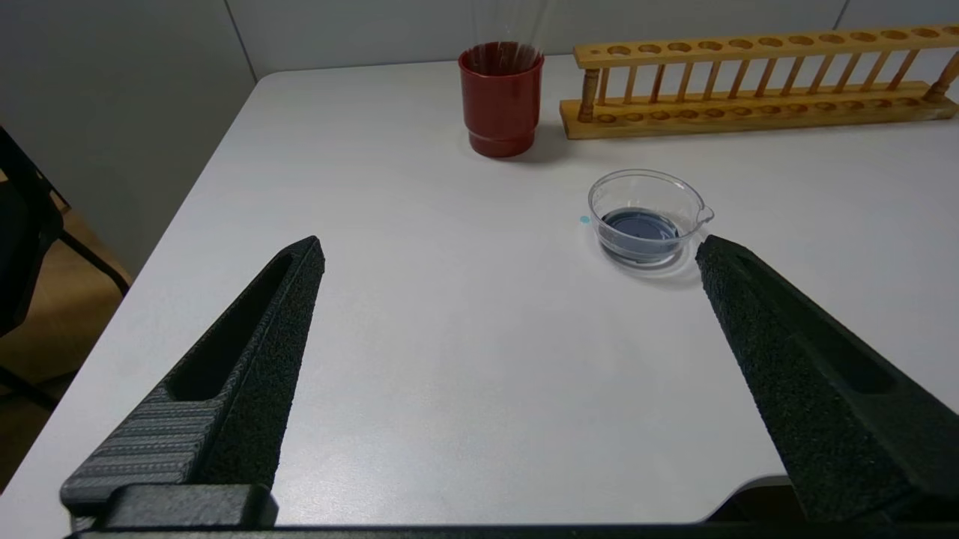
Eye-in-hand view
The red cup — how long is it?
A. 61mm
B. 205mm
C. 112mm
C.
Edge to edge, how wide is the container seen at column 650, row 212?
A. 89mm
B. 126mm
A.
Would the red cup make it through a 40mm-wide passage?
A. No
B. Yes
A.
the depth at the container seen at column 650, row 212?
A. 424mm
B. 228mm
A.
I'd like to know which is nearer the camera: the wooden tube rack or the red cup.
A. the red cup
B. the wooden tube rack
A.
